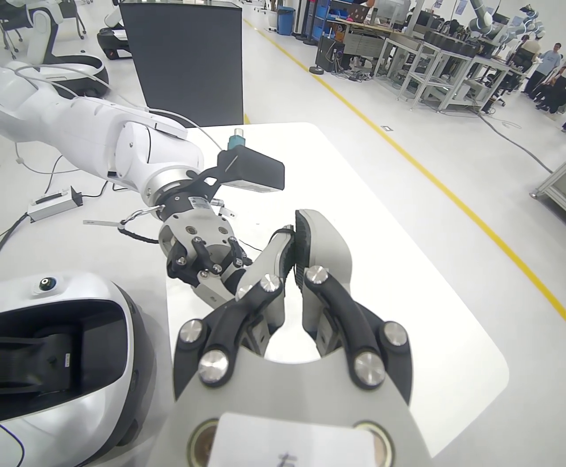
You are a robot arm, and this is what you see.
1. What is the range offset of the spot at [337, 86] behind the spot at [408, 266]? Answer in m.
3.12m
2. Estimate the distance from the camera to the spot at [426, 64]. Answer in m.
3.48m
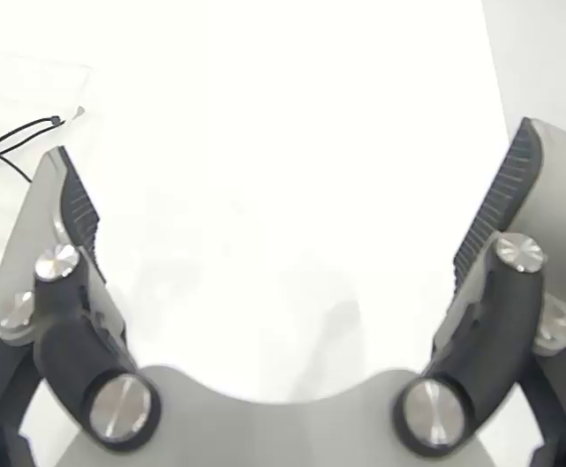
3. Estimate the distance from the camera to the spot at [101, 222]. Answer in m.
0.23m
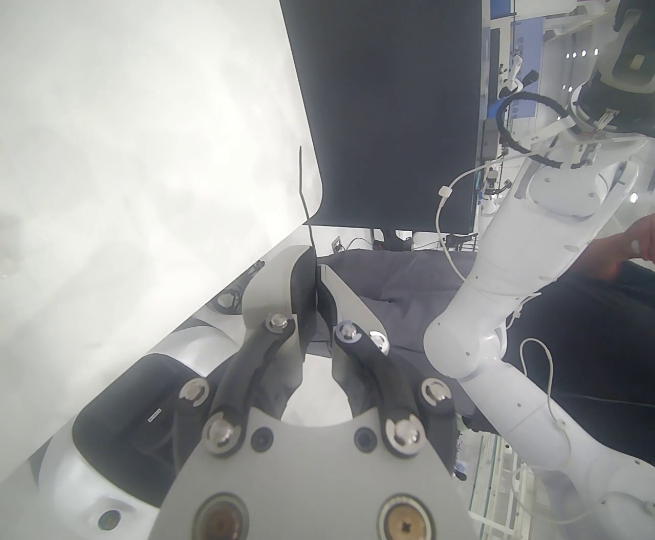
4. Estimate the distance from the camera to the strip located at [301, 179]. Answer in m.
0.44m
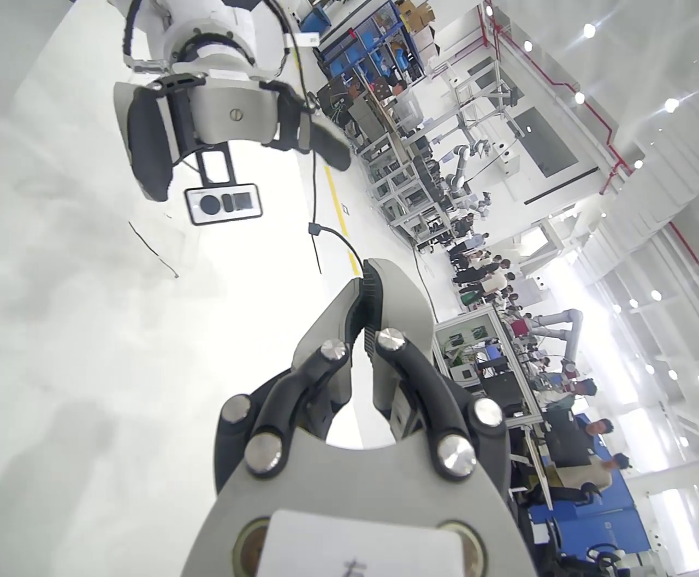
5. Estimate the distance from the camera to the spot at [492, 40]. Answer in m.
6.30m
